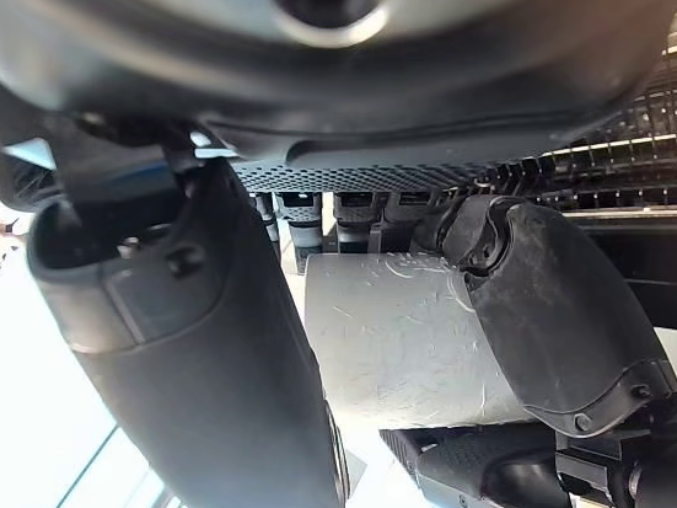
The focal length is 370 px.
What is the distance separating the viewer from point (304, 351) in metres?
0.079

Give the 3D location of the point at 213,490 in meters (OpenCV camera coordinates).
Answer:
(-0.026, 0.048, 0.074)

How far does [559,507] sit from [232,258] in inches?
5.26

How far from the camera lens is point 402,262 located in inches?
5.07

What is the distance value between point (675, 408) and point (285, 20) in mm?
138

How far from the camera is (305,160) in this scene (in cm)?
6.1

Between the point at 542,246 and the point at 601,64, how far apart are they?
8.8cm

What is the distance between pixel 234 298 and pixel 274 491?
1.87 inches

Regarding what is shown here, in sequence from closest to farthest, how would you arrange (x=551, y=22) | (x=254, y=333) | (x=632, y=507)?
(x=551, y=22) < (x=254, y=333) < (x=632, y=507)

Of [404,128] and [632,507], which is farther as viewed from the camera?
[632,507]

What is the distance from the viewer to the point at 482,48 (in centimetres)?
4.6

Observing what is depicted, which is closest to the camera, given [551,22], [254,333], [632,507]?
[551,22]

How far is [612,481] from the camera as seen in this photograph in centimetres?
10.2

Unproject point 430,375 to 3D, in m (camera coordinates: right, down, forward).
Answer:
(0.031, 0.041, 0.123)

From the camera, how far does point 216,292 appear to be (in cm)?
5.9

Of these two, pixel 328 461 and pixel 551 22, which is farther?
pixel 328 461

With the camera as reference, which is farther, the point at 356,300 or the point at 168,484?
the point at 356,300

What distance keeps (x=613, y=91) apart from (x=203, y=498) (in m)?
0.100

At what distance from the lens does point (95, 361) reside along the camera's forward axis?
58 millimetres

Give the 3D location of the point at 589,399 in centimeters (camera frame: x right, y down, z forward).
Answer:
(7.3, 4.2, 10.9)

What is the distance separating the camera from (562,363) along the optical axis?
0.117 m

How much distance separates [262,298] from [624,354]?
0.110 m

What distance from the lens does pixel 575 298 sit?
12.0 cm
